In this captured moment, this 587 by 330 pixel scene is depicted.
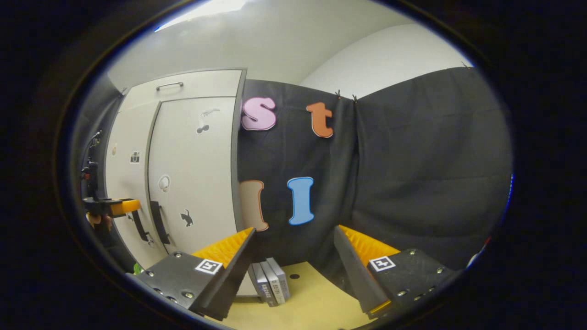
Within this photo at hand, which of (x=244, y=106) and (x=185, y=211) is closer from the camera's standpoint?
(x=185, y=211)

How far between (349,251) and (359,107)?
1.177m

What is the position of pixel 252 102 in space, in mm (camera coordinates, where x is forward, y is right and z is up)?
(733, -236, 423)

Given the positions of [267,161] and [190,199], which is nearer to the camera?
[190,199]

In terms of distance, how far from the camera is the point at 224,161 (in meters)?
0.352

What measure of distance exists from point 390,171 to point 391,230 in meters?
0.386

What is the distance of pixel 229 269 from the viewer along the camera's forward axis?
0.224ft

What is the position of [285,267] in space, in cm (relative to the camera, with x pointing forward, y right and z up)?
(74.8, -6.0, -72.3)

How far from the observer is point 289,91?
844 millimetres

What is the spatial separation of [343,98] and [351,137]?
0.411 metres

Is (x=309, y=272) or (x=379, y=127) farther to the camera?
(x=379, y=127)

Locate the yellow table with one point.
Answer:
(312, 307)

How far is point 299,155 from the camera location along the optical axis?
0.804 metres

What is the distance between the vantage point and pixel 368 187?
824 mm

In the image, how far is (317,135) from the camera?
0.852m

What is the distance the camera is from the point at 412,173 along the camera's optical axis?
0.590 meters

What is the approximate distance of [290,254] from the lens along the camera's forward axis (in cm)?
77.1

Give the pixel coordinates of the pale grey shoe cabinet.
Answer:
(192, 160)

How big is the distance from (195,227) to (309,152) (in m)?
0.692
